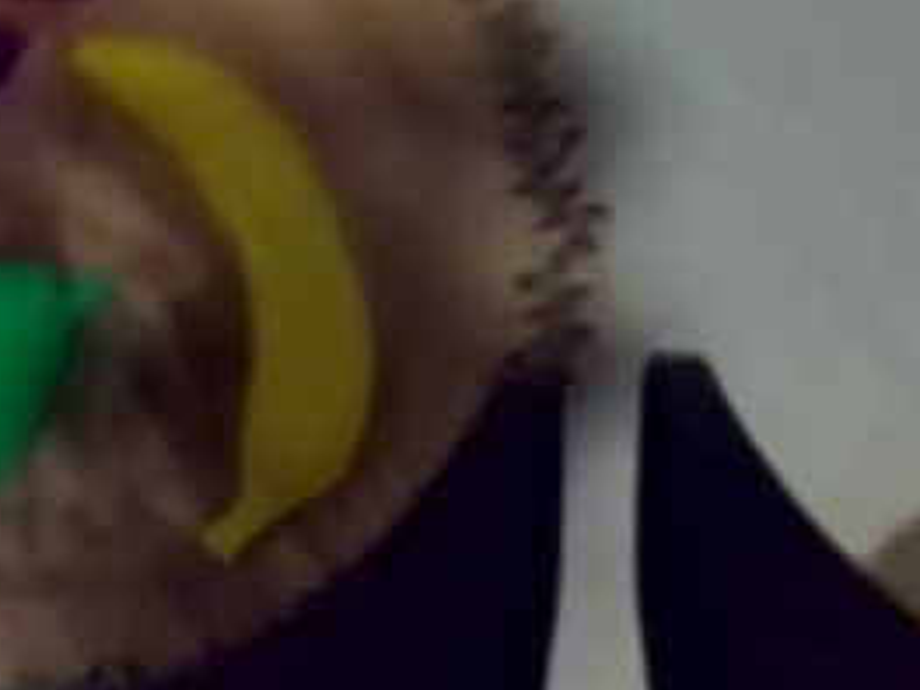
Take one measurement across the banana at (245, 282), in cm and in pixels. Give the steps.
Actual size ≈ 12.3 cm
Edge pixels: (179, 47), (307, 499)
Apparent size = √((307 - 179)² + (499 - 47)²) = 470 px
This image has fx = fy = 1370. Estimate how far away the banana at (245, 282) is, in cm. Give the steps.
Depth = focal length × actual size / apparent size = 1370 × 12.3 / 470 = 35.9 cm
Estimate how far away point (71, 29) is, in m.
0.360
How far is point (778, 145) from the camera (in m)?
0.416
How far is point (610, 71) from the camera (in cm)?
40.5
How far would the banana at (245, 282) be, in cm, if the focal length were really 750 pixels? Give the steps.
Depth = focal length × actual size / apparent size = 750 × 12.3 / 470 = 19.6 cm
